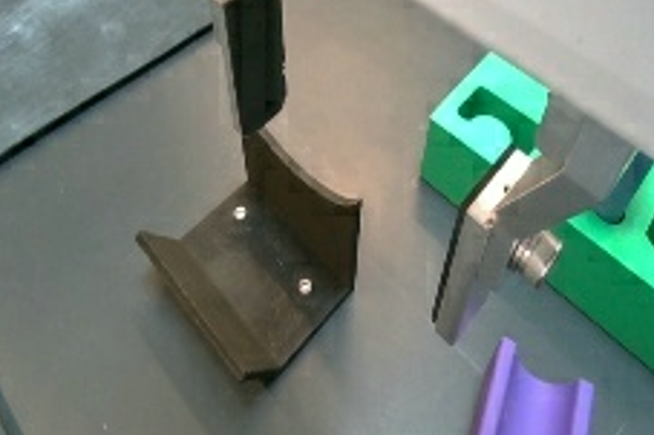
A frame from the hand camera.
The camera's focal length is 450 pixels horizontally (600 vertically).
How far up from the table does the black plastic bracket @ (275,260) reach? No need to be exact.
0.06 meters
